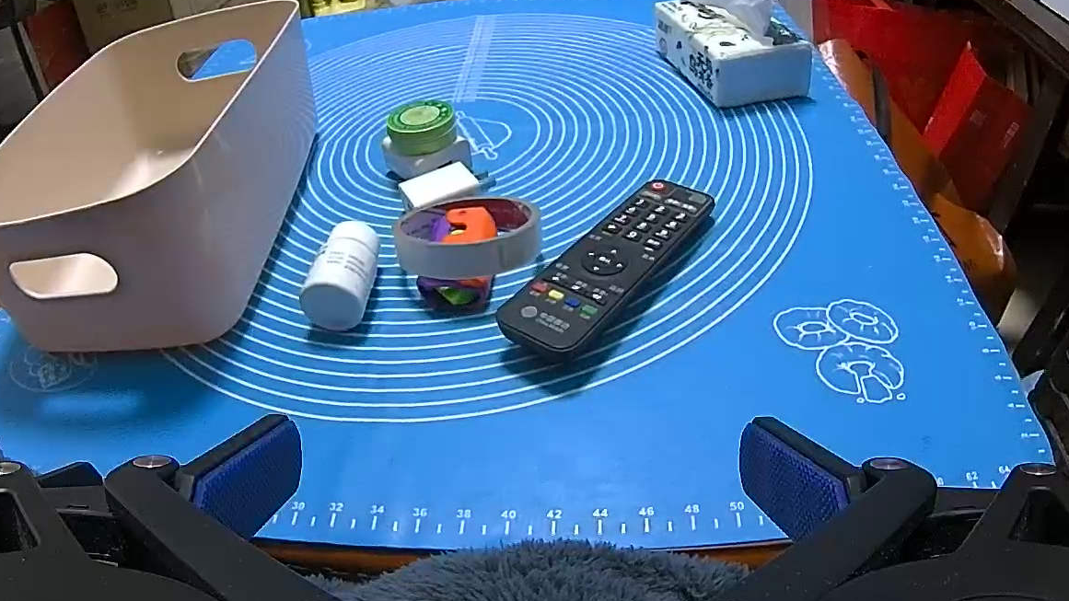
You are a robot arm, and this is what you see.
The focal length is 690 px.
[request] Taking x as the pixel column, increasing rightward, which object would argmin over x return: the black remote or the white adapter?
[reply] The white adapter.
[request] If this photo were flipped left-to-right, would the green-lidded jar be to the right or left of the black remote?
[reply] Right.
